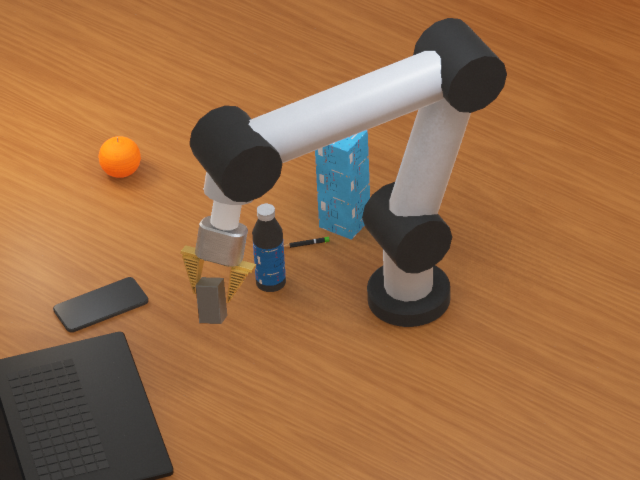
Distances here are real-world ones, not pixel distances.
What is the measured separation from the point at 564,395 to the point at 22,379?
888 millimetres

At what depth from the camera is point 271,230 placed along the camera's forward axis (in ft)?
15.240

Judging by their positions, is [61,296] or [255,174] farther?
[61,296]

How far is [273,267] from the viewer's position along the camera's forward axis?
4.690 meters

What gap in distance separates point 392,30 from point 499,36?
0.666 ft

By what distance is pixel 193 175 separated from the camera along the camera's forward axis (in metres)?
4.966

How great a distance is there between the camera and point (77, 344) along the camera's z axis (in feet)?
15.193

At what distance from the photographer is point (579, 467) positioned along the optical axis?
4.389m

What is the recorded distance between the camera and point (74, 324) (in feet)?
15.333

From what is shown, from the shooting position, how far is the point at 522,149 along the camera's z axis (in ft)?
16.346

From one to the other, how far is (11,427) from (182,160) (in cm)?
72.1

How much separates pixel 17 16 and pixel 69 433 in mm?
1156

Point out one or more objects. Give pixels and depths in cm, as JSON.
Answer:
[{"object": "bottle", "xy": [268, 250], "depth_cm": 466.3}, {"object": "phone", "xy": [100, 304], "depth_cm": 470.8}]

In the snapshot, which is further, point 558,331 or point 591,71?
point 591,71

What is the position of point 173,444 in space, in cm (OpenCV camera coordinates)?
(-23.5, 32.8, 446.4)

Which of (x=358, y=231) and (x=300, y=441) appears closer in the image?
(x=300, y=441)

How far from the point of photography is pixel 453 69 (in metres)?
4.356

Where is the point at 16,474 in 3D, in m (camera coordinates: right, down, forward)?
(-0.479, 0.370, 4.383)
